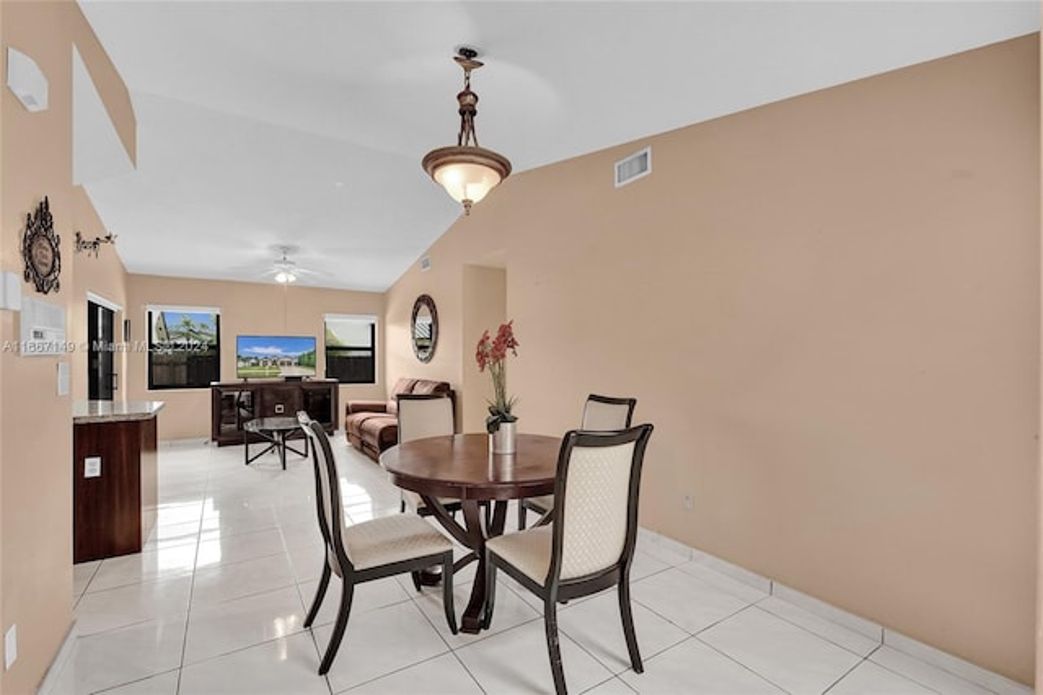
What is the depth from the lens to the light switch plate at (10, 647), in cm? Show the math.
Opposite edges: (10, 625), (10, 668)
Real span across the line of sight ≈ 12.8 cm
Apparent span = 668 - 625 = 43 px
Focal length ≈ 490 px
Distance = focal length · real span / apparent span = 490 · 12.8 / 43 = 145.9 cm
